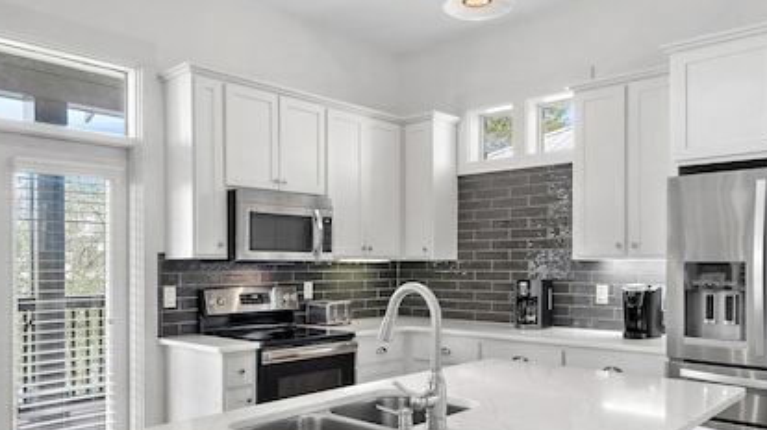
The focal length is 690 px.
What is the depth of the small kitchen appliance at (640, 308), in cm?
395.1
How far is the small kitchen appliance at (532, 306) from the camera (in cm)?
453.5
